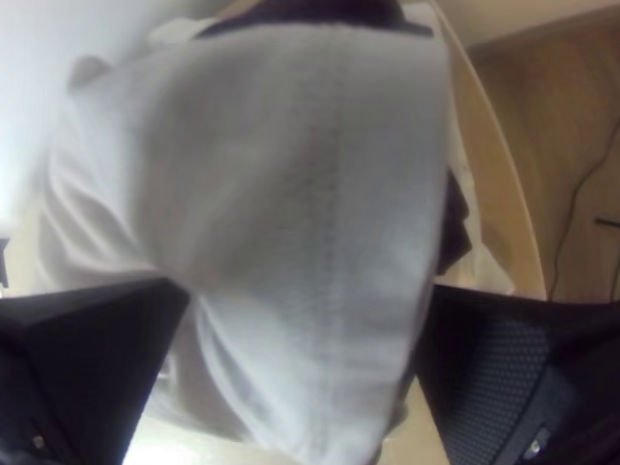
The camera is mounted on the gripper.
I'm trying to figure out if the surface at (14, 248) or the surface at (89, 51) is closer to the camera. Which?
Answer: The surface at (89, 51).
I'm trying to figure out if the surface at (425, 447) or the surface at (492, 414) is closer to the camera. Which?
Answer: The surface at (492, 414).
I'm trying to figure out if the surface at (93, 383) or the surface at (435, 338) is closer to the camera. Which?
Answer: The surface at (93, 383).
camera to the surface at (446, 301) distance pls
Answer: About 7.8 centimetres.
